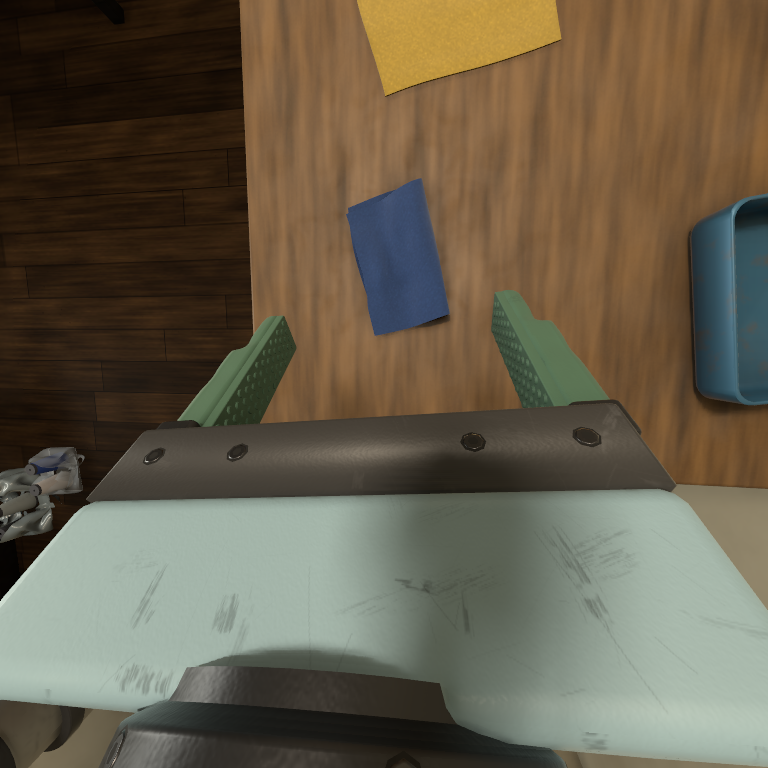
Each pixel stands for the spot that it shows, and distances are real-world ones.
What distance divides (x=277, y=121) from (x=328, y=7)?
95mm

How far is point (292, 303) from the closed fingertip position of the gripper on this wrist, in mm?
162

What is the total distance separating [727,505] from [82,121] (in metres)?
2.103

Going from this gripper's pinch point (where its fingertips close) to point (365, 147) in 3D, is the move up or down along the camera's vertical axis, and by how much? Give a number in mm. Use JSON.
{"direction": "up", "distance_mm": 170}

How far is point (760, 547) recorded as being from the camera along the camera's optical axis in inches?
16.12

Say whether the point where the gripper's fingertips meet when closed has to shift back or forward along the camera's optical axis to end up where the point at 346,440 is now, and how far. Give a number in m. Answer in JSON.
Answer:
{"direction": "back", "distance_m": 0.085}

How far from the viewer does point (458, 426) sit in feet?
0.207

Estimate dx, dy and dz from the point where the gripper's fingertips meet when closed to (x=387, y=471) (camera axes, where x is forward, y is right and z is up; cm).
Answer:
(-9.2, -0.1, -4.7)

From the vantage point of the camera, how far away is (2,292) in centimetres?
124.0

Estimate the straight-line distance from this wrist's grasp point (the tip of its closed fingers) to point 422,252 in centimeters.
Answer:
13.0

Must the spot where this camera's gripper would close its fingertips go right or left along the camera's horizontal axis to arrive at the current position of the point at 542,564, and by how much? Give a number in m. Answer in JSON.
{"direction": "right", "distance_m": 0.020}

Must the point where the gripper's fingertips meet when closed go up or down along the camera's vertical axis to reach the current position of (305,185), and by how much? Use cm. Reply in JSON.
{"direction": "up", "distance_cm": 14.4}

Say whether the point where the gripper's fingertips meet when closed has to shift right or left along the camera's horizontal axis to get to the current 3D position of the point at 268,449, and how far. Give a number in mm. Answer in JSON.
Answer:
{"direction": "left", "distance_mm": 27}

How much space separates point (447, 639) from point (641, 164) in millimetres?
340

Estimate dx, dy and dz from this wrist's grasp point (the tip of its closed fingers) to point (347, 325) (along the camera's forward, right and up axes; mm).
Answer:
(126, -35, 23)

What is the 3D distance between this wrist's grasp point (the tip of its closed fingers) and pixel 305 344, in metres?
0.152

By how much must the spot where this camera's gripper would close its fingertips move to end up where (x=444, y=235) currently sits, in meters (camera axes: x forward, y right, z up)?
(0.107, 0.050, 0.095)

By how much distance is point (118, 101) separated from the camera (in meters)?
1.095

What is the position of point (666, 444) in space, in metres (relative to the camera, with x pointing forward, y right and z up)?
(0.253, 0.236, -0.051)

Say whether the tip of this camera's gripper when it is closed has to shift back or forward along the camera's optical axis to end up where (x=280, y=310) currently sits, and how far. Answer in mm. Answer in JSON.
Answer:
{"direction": "forward", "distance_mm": 132}
